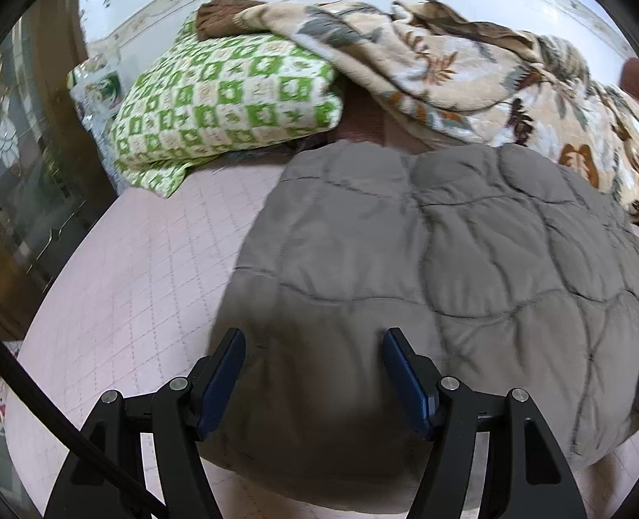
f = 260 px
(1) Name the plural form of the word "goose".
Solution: The plural form of "goose" is "geese".
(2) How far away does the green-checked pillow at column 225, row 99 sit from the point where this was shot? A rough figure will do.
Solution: Somewhere near 12 inches.
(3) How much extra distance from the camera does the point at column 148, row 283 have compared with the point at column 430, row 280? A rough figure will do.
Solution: Just about 5 inches.
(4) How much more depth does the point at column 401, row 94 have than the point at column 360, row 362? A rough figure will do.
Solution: 7 inches, approximately.
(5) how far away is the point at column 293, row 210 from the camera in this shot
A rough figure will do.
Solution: About 8 inches from the camera.
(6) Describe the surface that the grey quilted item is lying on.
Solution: It is lying on a pale pink surface with a quilted diamond pattern, like a bed covering.
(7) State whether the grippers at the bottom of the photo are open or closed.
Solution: Both grippers are open, with their jaws spread apart.
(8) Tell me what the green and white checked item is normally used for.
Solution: It is normally used to rest your head on while lying down.
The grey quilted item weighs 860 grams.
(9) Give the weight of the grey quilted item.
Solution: The grey quilted item weighs 860 grams.
